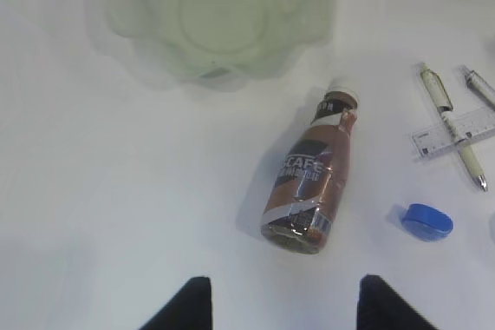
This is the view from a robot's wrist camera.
Query: Quick one: depth of the small blue pencil sharpener?
A: 600 millimetres
B: 369 millimetres
Result: B
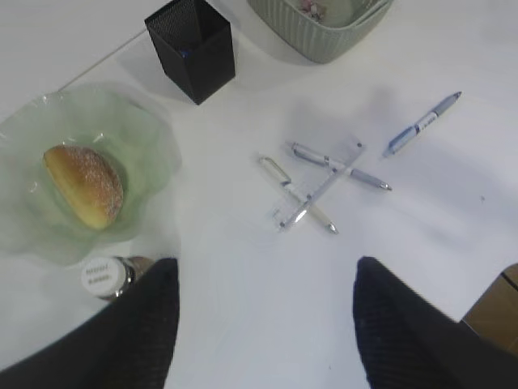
Query: Quick one: depth of the white cap?
A: 318 millimetres
B: 66 millimetres
C: 112 millimetres
D: 189 millimetres
Result: A
